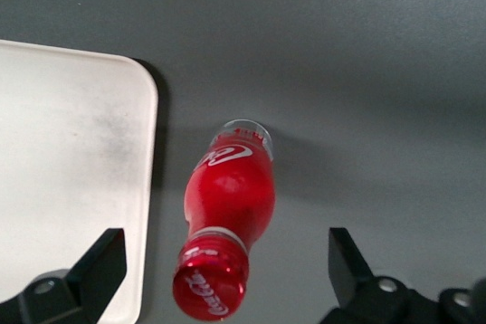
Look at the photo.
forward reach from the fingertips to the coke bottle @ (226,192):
0.6 inches
